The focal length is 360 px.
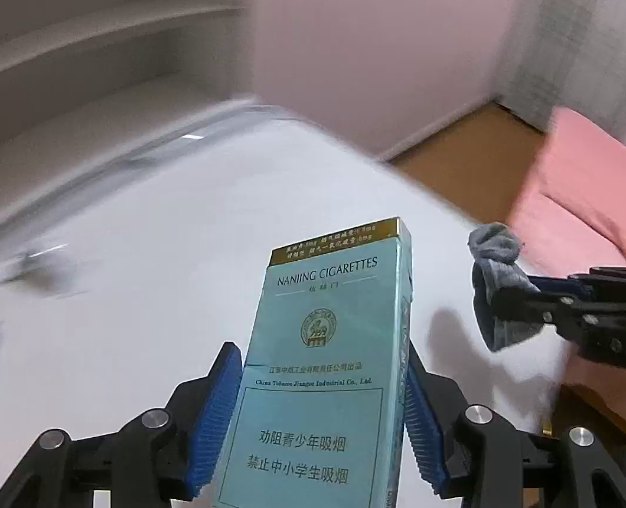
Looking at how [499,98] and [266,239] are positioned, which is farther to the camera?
[499,98]

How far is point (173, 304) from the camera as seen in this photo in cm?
22.4

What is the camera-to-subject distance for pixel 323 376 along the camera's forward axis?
10.1 centimetres

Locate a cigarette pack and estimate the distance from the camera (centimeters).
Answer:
[320, 389], 9.8 centimeters

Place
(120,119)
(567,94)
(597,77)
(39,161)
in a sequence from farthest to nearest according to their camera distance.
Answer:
(567,94)
(597,77)
(120,119)
(39,161)

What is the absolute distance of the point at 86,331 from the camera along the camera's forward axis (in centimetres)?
19.7

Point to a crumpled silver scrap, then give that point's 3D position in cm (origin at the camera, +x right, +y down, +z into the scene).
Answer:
(36, 262), at (-21.4, 0.6, 22.2)

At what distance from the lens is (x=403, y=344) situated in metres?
0.100

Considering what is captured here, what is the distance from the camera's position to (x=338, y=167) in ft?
1.170

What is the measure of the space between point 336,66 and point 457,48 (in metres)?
0.899

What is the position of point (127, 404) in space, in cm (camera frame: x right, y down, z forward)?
(-10.6, 8.5, 17.4)

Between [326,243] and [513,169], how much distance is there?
7.018ft

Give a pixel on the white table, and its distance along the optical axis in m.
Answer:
(134, 288), 0.226 m

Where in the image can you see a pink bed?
(623,194)

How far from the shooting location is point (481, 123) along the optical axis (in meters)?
2.210

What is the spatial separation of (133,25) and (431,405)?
0.362m

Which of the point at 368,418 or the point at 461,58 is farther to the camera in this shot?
the point at 461,58

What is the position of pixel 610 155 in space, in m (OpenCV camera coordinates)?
(1.512, -0.508, 1.332)

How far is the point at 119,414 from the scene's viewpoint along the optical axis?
0.169 meters

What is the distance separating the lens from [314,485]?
81mm

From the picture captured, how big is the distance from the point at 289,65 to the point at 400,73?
1.910 ft
